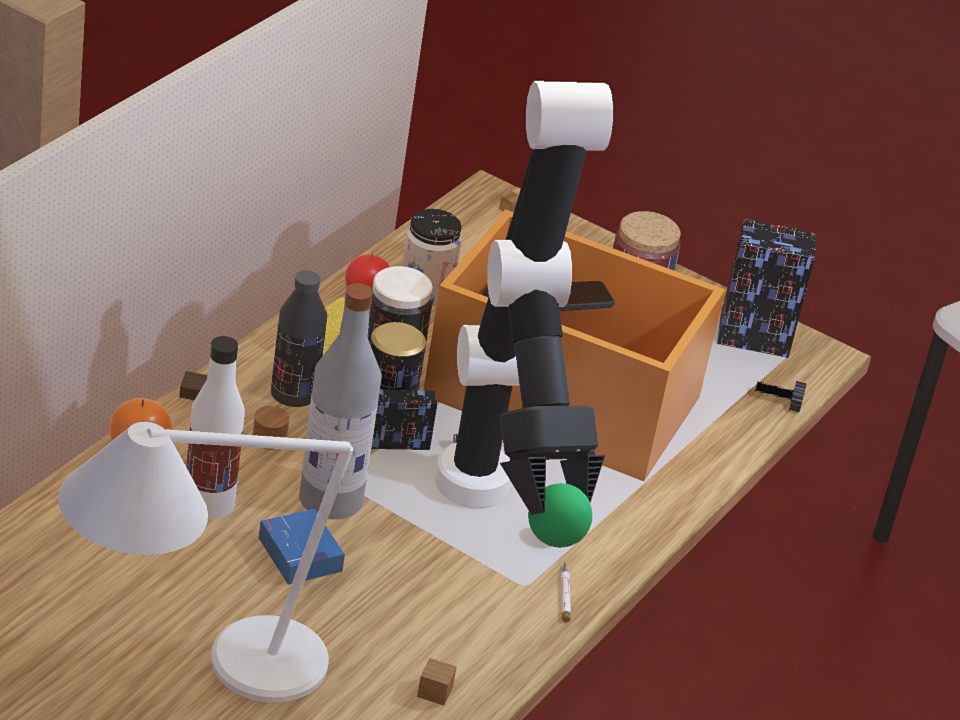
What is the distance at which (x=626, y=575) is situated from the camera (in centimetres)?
300.4

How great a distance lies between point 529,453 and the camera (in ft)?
8.684

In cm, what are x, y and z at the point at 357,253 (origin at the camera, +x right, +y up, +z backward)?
(-17.7, 15.4, -374.7)

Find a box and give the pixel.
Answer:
[766, 288]

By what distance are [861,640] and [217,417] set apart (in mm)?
1583

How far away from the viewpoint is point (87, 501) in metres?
2.516

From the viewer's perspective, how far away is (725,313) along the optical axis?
3.366 m

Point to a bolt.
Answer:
(786, 393)

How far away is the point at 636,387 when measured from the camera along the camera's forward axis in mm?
3077

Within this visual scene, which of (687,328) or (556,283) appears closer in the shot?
(556,283)

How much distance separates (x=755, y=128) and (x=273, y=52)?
224.0 cm

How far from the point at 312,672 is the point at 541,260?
51.2 centimetres

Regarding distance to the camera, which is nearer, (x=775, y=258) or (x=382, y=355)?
(x=382, y=355)

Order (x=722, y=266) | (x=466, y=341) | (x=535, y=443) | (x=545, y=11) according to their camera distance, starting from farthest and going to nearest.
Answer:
(x=545, y=11), (x=722, y=266), (x=466, y=341), (x=535, y=443)

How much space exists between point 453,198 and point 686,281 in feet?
1.644

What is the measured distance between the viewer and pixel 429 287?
316.5cm

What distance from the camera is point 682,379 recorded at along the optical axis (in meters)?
3.143

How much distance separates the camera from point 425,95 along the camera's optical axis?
17.352 feet

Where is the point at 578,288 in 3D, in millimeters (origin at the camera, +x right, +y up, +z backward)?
(122, 89, -3210)
